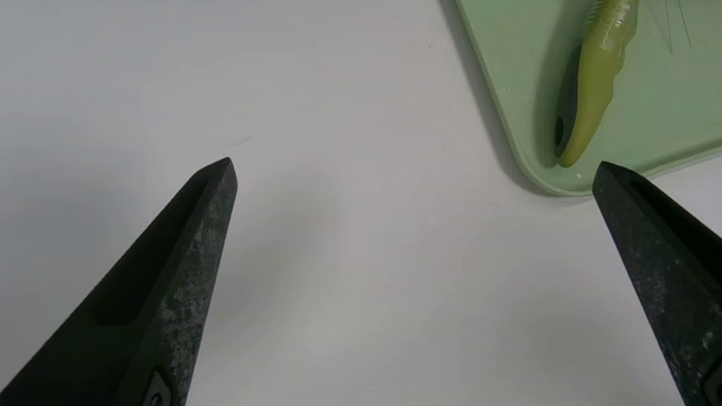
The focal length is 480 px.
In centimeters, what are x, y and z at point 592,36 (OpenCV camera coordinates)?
(12.9, -9.3, 26.0)

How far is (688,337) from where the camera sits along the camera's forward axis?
0.277 feet

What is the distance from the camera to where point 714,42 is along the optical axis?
0.29m

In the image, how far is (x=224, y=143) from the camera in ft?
0.92

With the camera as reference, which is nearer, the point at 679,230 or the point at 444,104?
the point at 679,230

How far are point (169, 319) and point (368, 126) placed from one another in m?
0.21

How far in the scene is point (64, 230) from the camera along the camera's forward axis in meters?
0.27

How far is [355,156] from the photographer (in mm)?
280

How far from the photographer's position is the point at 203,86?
0.29 meters

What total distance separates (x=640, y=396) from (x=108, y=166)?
32.5cm

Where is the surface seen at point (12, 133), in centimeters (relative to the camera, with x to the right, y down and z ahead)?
(-20.1, -4.0, 28.2)

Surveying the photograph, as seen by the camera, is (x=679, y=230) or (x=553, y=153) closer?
(x=679, y=230)

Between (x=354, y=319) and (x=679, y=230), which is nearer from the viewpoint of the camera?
(x=679, y=230)

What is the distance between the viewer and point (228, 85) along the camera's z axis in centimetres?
28.7

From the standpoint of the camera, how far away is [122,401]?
0.07 meters

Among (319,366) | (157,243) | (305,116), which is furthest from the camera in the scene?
(305,116)

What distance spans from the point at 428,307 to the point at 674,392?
0.14m

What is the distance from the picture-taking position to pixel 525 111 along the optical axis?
11.13 inches

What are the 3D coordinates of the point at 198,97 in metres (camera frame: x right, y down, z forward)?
(-0.095, -0.062, 0.286)

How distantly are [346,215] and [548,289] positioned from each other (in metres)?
0.12

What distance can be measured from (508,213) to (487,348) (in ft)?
0.25

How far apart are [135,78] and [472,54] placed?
202 millimetres

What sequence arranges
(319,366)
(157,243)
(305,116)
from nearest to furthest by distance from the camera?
(157,243) < (319,366) < (305,116)
